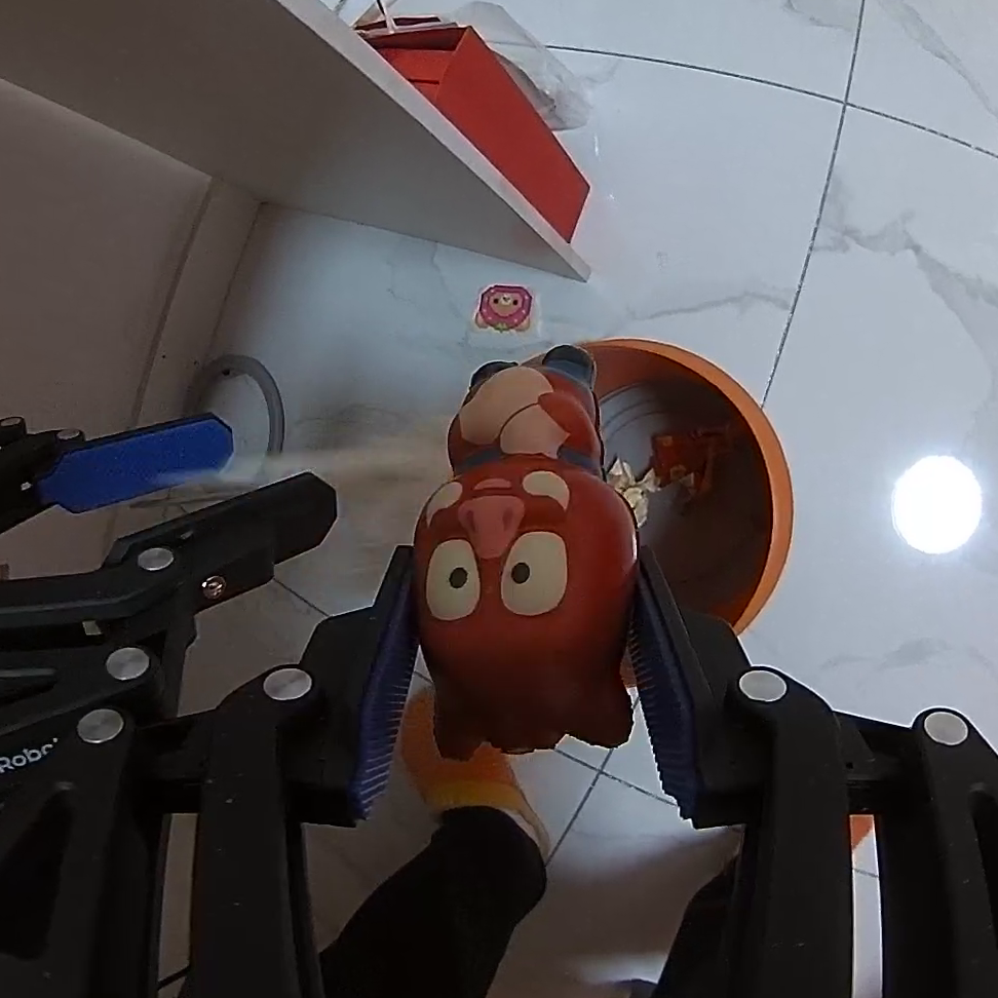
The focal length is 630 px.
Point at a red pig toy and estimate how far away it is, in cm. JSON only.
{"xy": [520, 595], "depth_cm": 9.3}
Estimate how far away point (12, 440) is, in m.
0.143
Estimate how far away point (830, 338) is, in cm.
56.8
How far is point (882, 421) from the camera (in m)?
0.539
